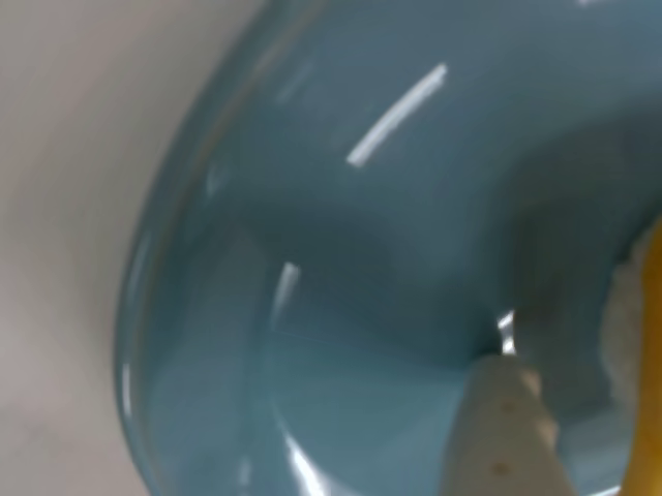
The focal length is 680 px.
the spot at pixel <222, 41> distance from lens: 0.094m
depth reading for the spot at pixel <183, 100>: 0.098m
3D distance between the spot at pixel <183, 100> and the spot at pixel <222, 41>: 0.011m
